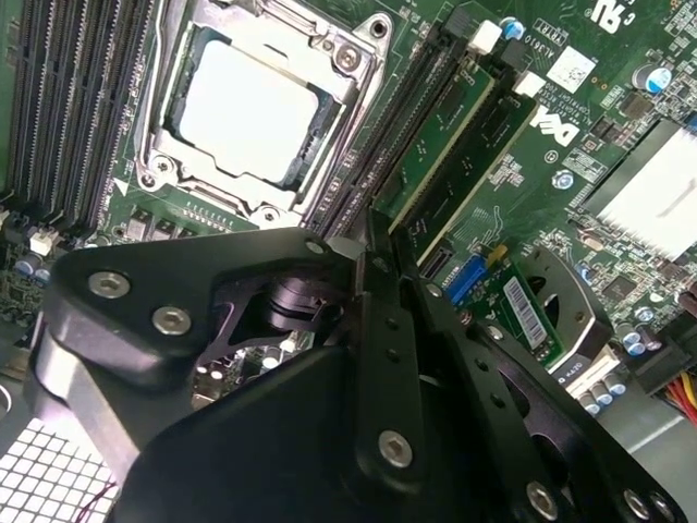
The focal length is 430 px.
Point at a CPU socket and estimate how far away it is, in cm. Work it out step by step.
Location: (267, 89)
Opposite edges: (153, 81), (356, 128)
Span in pixels = √((356 - 153)² + (128 - 81)²) = 208 px
Real span ≈ 7.6 cm
Depth = focal length × real span / span in pixels = 430 × 7.6 / 208 = 15.7 cm
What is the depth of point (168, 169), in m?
0.17
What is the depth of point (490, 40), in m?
0.13
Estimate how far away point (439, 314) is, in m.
0.12
